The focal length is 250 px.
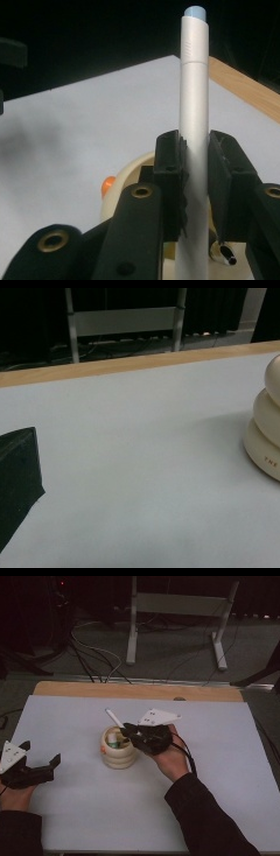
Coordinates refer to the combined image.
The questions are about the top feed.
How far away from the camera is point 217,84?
1.418 feet

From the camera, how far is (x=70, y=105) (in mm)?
404

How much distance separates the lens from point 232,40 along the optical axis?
1.465m

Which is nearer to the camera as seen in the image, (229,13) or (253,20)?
(253,20)

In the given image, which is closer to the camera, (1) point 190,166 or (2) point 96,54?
(1) point 190,166

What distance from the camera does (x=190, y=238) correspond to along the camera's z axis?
86 mm

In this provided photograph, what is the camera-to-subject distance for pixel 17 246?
0.242m

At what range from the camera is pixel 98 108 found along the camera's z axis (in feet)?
1.291

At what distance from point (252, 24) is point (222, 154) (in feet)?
4.985

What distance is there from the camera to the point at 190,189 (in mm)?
92

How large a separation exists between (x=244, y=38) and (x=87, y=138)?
1384mm

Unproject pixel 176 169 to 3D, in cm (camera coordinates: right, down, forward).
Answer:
(1.1, 0.9, 7.6)

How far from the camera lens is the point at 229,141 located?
0.089 m

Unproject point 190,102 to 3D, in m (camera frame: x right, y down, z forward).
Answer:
(0.021, -0.015, 0.101)

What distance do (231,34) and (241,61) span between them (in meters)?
0.168

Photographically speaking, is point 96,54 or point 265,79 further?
point 265,79

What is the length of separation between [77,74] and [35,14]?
0.613 feet
